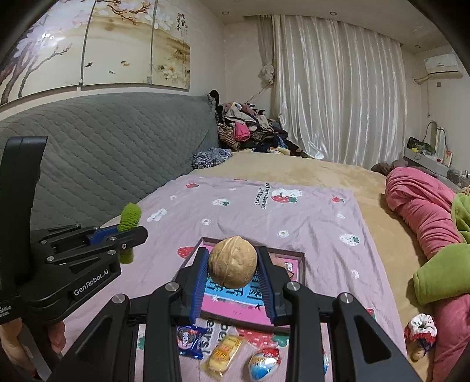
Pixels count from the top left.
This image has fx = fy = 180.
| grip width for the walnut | 3.0 cm |
